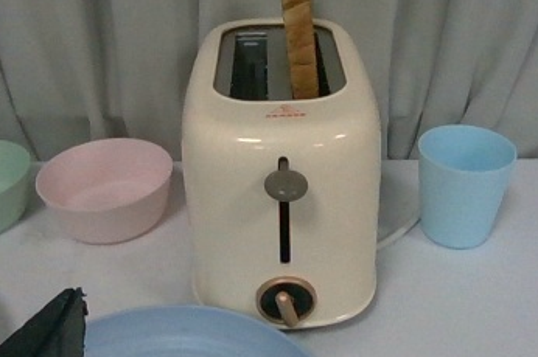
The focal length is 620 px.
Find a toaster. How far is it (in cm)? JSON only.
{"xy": [283, 169], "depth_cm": 35.6}
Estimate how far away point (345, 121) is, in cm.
37.1
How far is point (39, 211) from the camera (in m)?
0.572
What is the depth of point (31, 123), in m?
0.609
